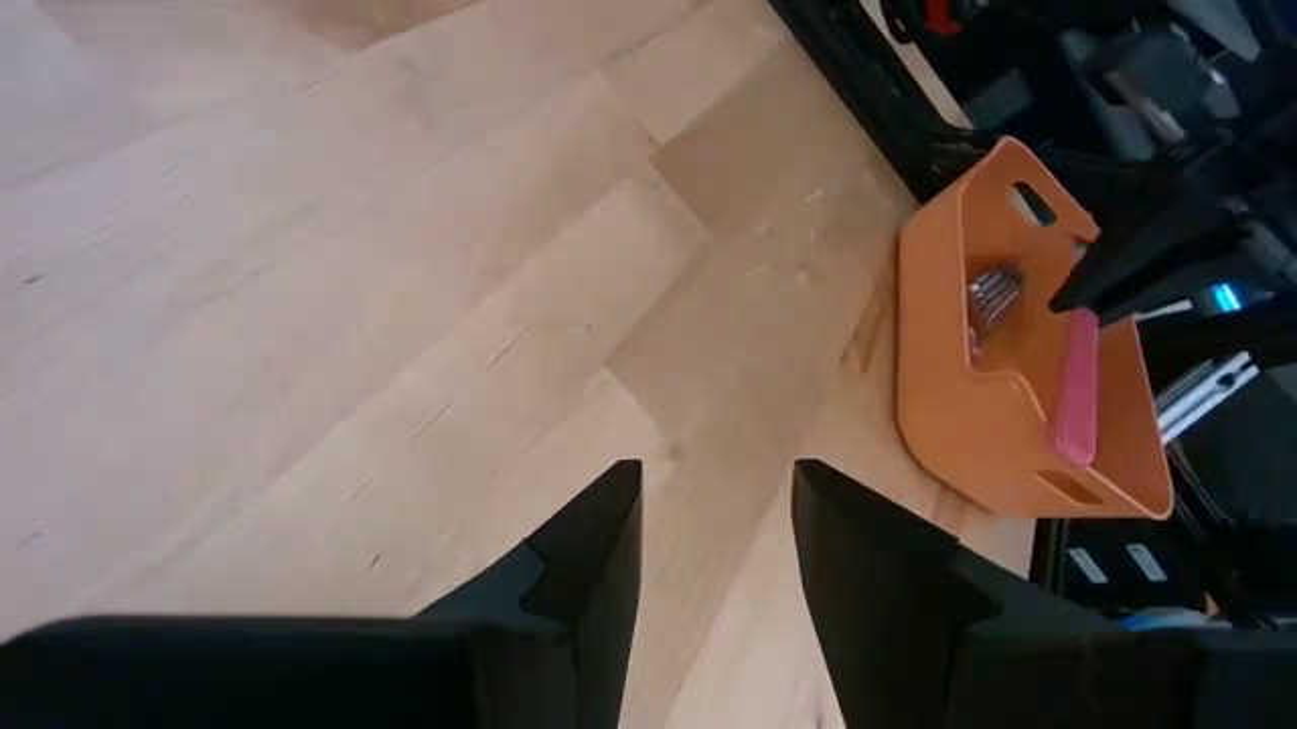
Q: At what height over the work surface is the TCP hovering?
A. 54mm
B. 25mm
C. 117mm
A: C.
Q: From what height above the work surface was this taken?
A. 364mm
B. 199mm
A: B.
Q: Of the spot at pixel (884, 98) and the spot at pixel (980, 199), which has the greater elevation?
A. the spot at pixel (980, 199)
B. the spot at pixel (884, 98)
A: A.
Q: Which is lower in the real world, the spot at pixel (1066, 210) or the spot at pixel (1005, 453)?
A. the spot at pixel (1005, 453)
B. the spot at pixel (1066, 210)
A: A.
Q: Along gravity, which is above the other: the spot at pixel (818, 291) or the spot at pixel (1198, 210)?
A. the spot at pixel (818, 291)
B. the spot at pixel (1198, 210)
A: B.
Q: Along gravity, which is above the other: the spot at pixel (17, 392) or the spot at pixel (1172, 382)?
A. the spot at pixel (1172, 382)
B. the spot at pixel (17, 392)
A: A.
